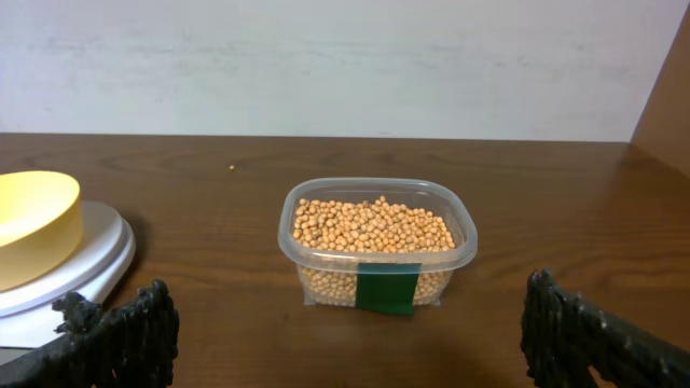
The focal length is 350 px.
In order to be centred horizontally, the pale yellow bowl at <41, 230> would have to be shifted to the right.
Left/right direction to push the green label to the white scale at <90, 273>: left.
